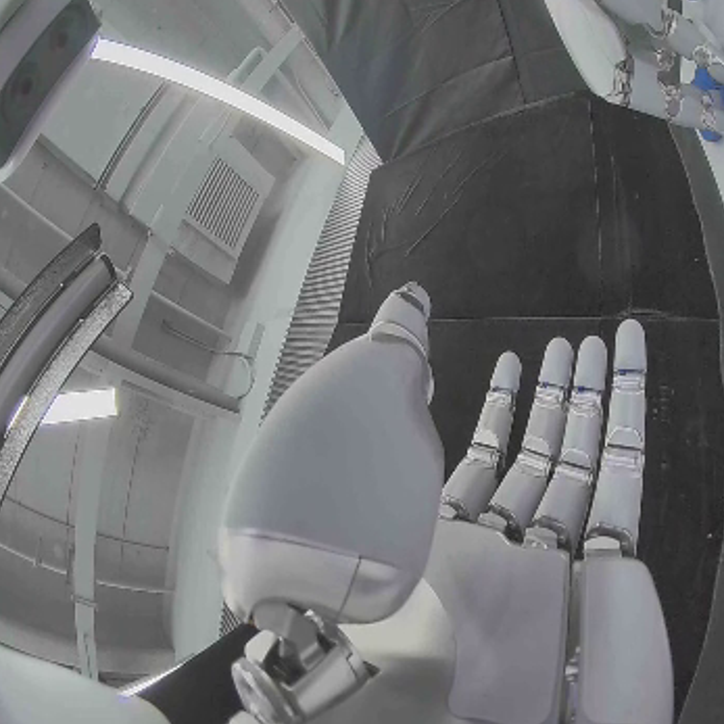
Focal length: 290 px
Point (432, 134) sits 119.4 cm from the camera.
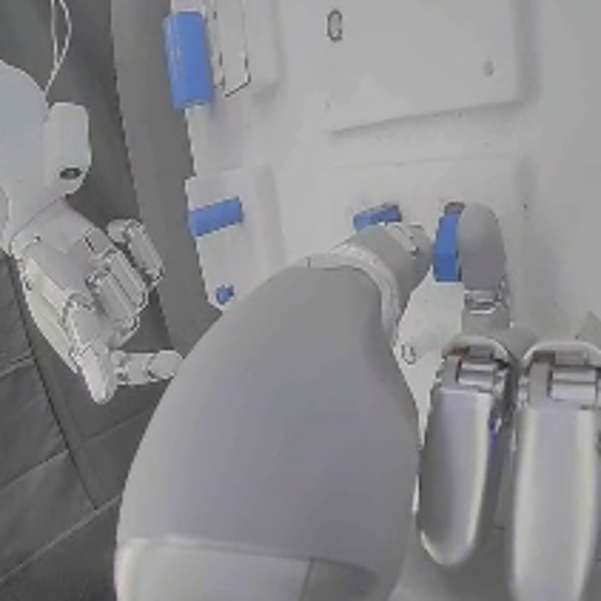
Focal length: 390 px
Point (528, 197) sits 11.6 cm from the camera.
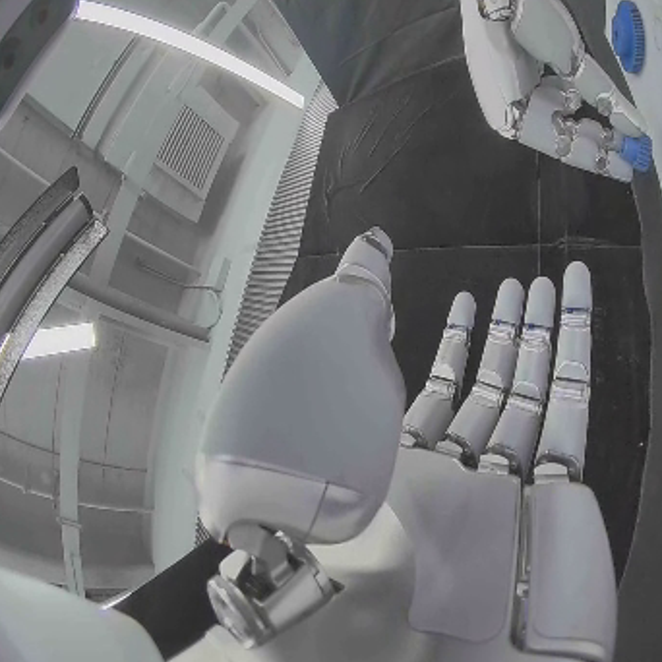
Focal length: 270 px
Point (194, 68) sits 130.9 cm from the camera.
